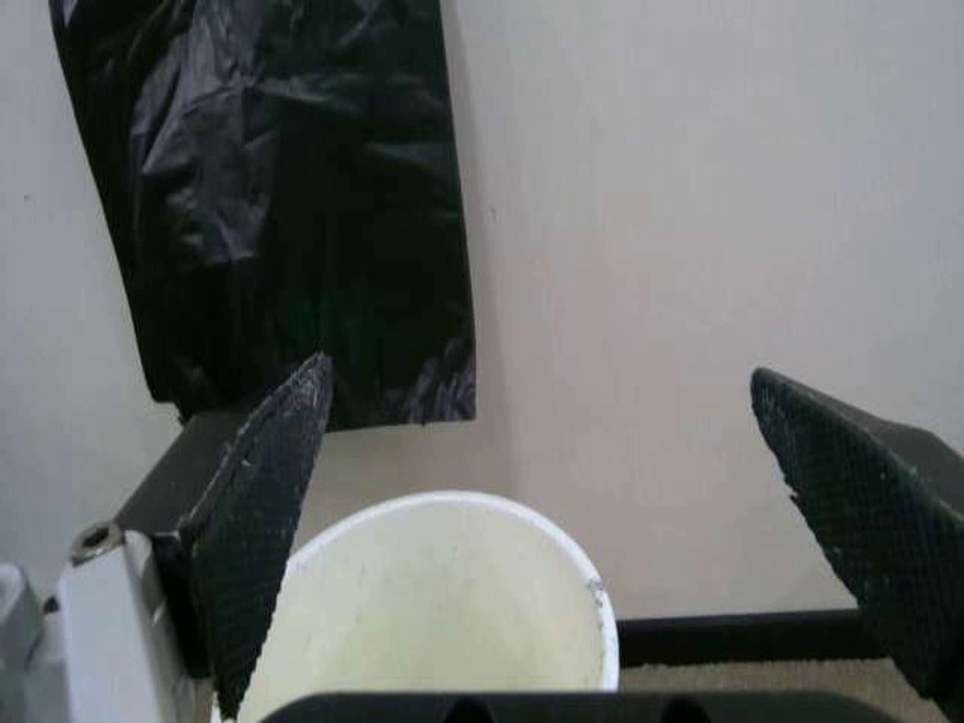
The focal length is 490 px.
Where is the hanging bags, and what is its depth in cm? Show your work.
Location: (273, 195)
Edge pixels: (107, 225), (459, 190)
Size in pixels = √((459 − 107)² + (225 − 190)²) = 354 px
Real size ≈ 32.8 cm
Distance from the camera = focal length × real size / size in pixels = 490 × 32.8 / 354 = 45.4 cm
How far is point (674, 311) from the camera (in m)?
0.501
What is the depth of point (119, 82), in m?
0.409
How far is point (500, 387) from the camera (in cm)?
53.4
